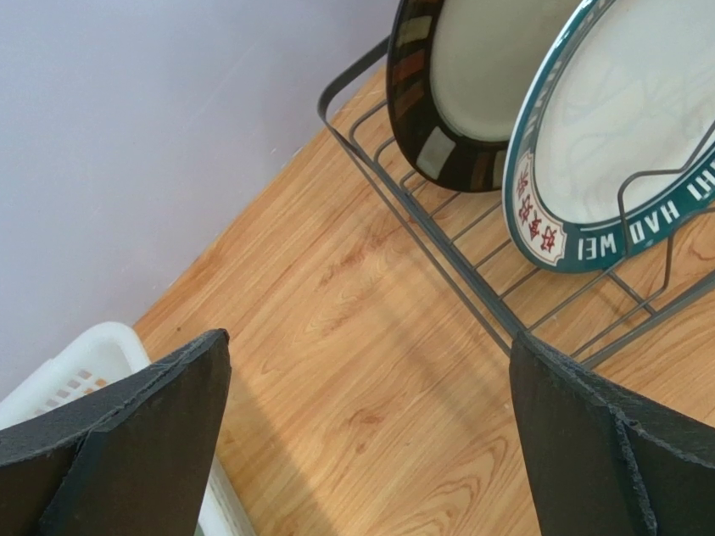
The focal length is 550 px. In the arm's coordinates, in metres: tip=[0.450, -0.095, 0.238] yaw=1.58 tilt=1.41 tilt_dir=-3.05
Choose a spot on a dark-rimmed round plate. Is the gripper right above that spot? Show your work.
Dark-rimmed round plate: pixel (459, 73)
Spot straight below the gripper: (532, 482)
Offset right in the picture ≈ 0.013 m, ignoring height (the point only appears left of the landing spot because of the viewpoint)
Offset up in the picture ≈ 0.197 m
Picture right, in the arm's axes = (cos(yaw), sin(yaw)) = (cos(1.58), sin(1.58)) = (-0.009, 1.000)
Picture up, in the arm's axes = (-sin(yaw), cos(yaw)) = (-1.000, -0.009)
Move = offset right × picture right + offset up × picture up = 0.013 × (-0.009, 1.000) + 0.197 × (-1.000, -0.009) = (-0.197, 0.011) m
Target = tip + move = (0.450, -0.095) + (-0.197, 0.011) = (0.253, -0.084) m
Distance to move = √((-0.197)² + 0.011²) = 0.197 m
Lined up (within 0.02 m)? 0.197 ≥ 0.02, so no
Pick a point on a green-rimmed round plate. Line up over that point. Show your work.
Green-rimmed round plate: pixel (650, 111)
Spot straight below the gripper: (532, 482)
Offset right in the picture ≈ 0.102 m
Offset up in the picture ≈ 0.156 m
Picture right, in the arm's axes = (cos(yaw), sin(yaw)) = (cos(1.58), sin(1.58)) = (-0.009, 1.000)
Picture up, in the arm's axes = (-sin(yaw), cos(yaw)) = (-1.000, -0.009)
Move = offset right × picture right + offset up × picture up = 0.102 × (-0.009, 1.000) + 0.156 × (-1.000, -0.009) = (-0.157, 0.101) m
Target = tip + move = (0.450, -0.095) + (-0.157, 0.101) = (0.293, 0.006) m
Distance to move = √((-0.157)² + 0.101²) = 0.187 m
Already lined up (within 0.02 m)? 0.187 ≥ 0.02, so no
